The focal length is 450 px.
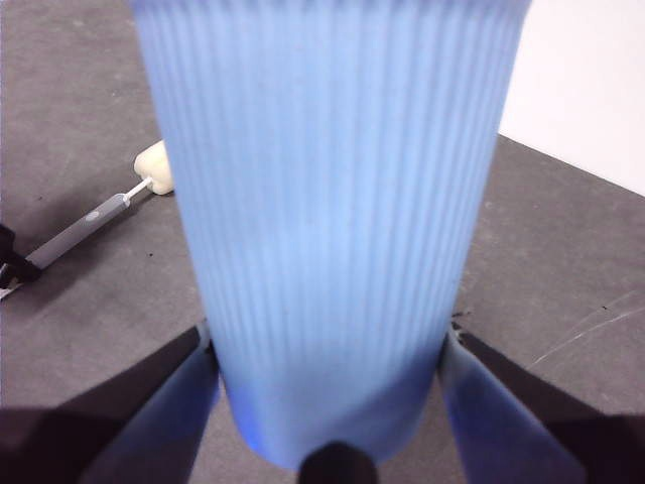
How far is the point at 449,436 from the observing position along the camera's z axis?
41.1 cm

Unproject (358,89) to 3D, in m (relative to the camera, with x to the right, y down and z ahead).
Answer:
(0.004, -0.020, 0.062)

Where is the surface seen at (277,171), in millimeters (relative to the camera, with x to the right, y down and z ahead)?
(-8, -10, 68)

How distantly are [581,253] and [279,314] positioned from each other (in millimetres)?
618

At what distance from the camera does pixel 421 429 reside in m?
0.411

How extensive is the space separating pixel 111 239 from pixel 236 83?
0.474 metres

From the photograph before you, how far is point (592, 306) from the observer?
544mm

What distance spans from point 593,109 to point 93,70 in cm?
74.1

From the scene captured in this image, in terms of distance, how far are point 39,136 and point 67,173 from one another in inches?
3.14

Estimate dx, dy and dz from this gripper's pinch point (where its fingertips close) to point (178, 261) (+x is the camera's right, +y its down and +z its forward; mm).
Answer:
(-160, -4, 346)

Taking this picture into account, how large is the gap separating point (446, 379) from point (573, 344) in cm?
46.0

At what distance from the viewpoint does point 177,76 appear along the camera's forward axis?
0.219ft

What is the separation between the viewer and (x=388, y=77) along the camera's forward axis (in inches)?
2.41

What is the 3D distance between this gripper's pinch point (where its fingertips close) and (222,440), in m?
0.289

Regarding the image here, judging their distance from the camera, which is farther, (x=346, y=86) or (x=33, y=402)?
(x=33, y=402)

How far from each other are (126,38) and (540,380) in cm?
84.0

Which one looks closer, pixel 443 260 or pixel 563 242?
pixel 443 260

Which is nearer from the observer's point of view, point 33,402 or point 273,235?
point 273,235

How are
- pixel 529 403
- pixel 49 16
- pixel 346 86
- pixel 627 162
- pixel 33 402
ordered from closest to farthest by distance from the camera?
pixel 346 86 < pixel 529 403 < pixel 33 402 < pixel 627 162 < pixel 49 16

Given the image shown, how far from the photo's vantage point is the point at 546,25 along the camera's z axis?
0.632m

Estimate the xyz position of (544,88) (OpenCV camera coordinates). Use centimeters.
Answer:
(32.1, -22.9, 68.6)

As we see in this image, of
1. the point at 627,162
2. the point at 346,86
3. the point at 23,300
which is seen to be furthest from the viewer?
the point at 627,162

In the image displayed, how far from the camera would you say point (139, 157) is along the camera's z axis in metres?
0.512

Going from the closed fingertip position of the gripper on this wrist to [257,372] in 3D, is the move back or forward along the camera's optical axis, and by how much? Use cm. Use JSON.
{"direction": "back", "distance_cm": 3.7}

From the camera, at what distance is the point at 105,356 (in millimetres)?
400

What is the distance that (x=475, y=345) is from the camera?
0.363 ft

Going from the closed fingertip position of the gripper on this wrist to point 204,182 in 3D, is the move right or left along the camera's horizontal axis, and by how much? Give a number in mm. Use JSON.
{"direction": "left", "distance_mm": 21}
